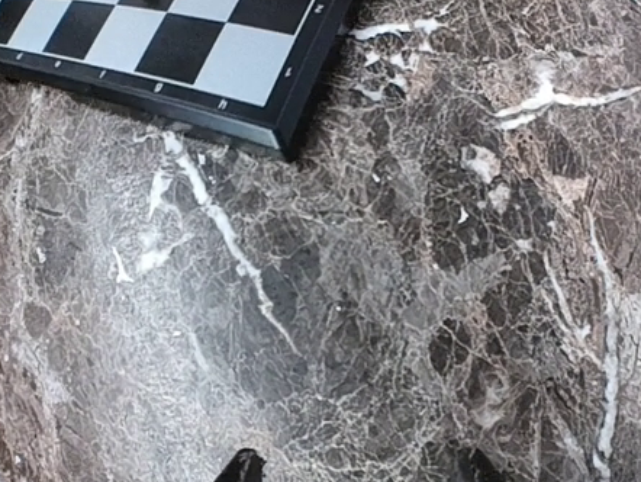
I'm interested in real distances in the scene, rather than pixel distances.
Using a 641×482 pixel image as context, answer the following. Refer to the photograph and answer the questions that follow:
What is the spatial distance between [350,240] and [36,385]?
0.152m

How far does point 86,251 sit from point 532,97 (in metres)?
0.198

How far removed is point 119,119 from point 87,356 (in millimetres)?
105

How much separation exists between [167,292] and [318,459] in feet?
0.280

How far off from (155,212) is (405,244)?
101 mm

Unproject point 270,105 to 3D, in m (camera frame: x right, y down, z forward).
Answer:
(-0.019, -0.050, 0.180)

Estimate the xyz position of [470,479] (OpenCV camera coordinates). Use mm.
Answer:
(27, 44, 82)

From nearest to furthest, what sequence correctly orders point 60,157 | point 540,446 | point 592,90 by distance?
point 540,446, point 592,90, point 60,157

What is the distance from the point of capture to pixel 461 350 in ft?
0.552

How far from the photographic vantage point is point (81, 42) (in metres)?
0.205

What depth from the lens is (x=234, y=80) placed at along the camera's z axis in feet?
0.607

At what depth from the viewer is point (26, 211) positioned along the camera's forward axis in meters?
0.210

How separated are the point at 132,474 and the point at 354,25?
209mm

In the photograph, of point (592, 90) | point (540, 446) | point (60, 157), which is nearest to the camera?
point (540, 446)

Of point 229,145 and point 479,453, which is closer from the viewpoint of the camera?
point 479,453

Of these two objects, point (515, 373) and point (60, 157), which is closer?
point (515, 373)

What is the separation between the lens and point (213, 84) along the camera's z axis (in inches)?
7.33

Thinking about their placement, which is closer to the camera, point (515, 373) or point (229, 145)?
point (515, 373)

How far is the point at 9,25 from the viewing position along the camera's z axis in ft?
0.720

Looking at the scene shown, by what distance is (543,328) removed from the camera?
16.5 cm

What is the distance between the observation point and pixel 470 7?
7.65 inches

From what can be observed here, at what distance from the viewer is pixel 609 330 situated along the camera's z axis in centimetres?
16.0

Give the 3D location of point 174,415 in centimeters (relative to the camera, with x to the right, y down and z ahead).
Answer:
(-5.7, 6.7, 17.9)
